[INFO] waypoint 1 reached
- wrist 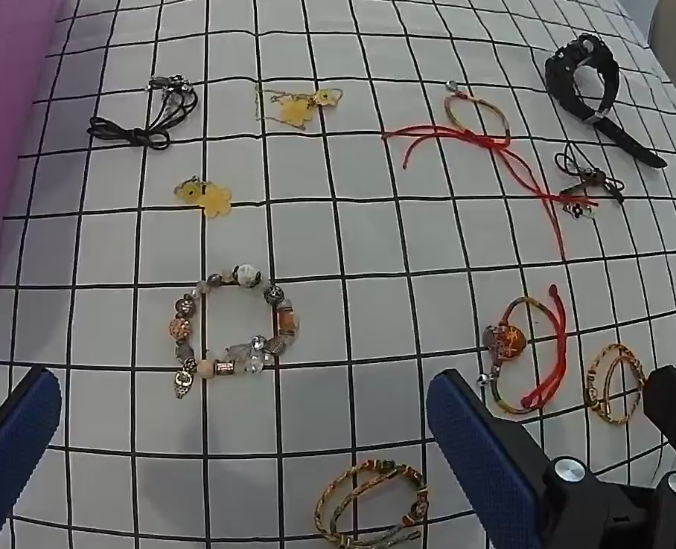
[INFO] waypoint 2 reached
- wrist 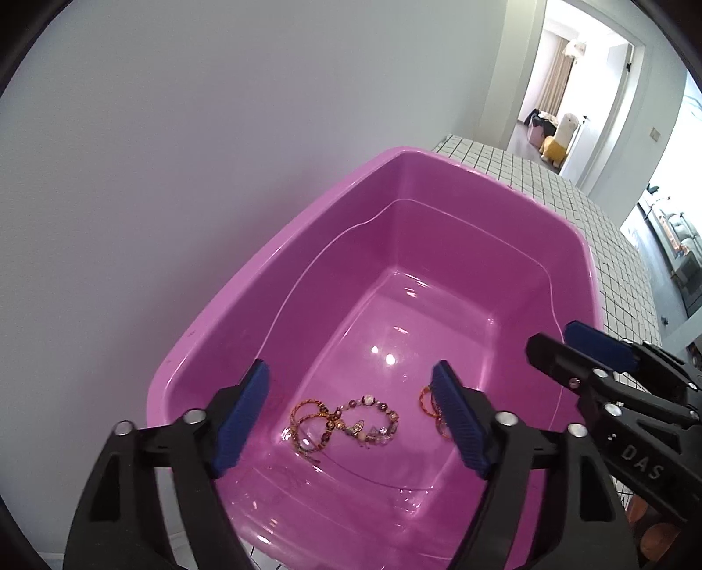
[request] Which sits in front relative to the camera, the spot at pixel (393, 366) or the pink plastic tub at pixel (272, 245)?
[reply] The pink plastic tub at pixel (272, 245).
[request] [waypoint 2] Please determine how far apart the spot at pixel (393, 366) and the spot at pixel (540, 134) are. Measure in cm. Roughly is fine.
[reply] 468cm.
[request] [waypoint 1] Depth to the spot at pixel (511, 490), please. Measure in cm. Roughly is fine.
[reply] 7cm.
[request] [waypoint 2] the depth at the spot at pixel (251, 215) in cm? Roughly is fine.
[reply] 22cm.
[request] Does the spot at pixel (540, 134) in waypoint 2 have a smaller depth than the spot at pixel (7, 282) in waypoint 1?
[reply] No.
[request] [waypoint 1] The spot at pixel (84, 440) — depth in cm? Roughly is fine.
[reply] 21cm.
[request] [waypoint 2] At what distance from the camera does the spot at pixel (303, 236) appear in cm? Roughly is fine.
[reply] 19cm.
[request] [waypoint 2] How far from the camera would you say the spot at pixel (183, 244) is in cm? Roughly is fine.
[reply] 17cm.
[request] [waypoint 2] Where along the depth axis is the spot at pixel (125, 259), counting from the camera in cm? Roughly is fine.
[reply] 13cm.
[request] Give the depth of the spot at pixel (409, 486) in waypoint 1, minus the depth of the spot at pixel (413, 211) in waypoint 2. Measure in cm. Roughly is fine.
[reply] -10cm.
